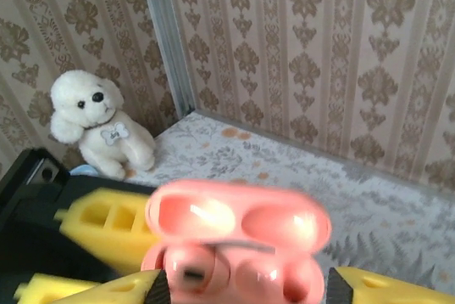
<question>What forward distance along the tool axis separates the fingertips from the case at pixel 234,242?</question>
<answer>I'd say 1.9cm.</answer>
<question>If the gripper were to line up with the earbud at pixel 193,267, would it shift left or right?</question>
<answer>Going by the photo, left.</answer>
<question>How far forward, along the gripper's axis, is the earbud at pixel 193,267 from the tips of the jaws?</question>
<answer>The earbud at pixel 193,267 is 1.2cm ahead.</answer>
